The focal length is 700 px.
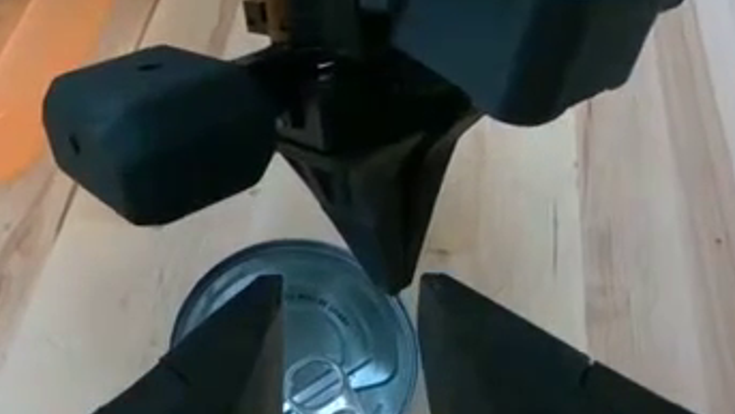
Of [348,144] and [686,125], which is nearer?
[348,144]

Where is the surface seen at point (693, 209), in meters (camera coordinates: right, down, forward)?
(0.143, 0.001, 0.324)

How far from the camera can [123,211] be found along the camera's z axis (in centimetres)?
15.1

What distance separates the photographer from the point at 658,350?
0.936ft

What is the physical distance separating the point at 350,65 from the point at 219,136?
1.84 inches

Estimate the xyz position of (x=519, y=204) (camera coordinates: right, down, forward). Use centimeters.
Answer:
(6.6, -0.1, 31.6)

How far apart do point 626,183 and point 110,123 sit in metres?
0.251

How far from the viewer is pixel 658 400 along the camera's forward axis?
71 mm

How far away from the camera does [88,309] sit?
26.8 cm

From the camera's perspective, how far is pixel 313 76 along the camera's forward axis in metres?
0.185

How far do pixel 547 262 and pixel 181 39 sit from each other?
0.210 meters

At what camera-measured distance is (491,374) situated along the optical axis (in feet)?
0.266

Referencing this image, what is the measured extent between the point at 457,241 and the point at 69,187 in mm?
172

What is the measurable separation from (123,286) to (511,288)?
15.8 cm

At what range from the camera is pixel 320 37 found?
184mm

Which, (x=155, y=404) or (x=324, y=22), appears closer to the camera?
(x=155, y=404)

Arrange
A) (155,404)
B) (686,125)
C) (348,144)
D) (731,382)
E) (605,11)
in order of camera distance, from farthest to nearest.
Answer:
(686,125) > (731,382) > (348,144) > (605,11) > (155,404)

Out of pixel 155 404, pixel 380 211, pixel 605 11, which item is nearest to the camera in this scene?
pixel 155 404

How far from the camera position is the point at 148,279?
278 mm

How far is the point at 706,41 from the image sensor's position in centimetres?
38.4

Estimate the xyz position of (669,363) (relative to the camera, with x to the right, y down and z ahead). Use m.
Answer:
(0.115, 0.060, 0.283)

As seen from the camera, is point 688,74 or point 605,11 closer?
point 605,11

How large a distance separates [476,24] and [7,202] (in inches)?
9.12
